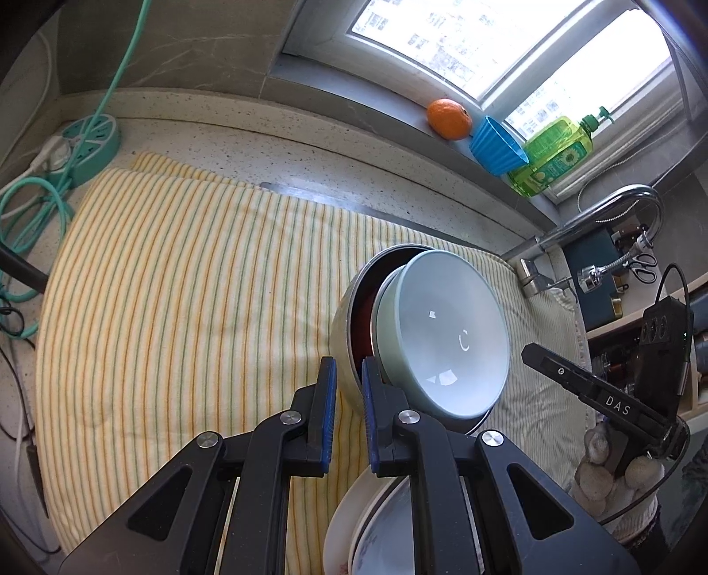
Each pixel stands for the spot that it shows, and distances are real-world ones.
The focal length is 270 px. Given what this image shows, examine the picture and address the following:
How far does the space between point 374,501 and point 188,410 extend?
0.138m

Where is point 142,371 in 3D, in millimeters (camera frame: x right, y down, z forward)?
(-144, 54, 143)

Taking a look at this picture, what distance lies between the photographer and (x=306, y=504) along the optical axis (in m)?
0.158

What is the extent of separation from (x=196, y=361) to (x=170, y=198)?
14.7 centimetres

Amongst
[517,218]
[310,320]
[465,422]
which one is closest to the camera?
[465,422]

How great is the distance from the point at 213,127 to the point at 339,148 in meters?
0.183

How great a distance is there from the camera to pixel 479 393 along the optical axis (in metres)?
0.147

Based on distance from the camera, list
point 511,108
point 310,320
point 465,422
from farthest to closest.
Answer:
point 511,108 > point 310,320 > point 465,422

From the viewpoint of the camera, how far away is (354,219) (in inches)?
11.06

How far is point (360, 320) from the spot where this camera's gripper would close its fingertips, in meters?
0.028

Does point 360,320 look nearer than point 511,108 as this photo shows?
Yes

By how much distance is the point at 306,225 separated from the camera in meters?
0.251

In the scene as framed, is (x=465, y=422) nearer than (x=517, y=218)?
Yes

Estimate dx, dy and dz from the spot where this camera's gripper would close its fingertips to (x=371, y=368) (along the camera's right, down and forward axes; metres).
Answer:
(0.009, -0.004, -0.023)

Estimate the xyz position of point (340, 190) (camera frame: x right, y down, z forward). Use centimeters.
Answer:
(-1.1, -13.4, 33.5)

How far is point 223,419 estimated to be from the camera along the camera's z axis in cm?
15.8

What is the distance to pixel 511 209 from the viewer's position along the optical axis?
0.478 metres

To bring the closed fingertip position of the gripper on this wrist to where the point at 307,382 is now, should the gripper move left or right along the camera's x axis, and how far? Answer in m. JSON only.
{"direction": "left", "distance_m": 0.031}

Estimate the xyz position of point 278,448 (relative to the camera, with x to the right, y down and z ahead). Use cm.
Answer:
(-1.9, 4.2, 6.4)

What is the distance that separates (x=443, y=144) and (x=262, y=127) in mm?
269

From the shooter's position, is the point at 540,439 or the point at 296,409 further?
the point at 540,439

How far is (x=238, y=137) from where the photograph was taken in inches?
11.64

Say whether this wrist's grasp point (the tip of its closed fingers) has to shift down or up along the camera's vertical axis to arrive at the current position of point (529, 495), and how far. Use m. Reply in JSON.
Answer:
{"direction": "down", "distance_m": 0.018}

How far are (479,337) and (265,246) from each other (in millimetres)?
184

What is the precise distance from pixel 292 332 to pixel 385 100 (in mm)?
363

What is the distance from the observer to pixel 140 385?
0.454 ft

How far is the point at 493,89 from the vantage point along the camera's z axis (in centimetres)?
35.6
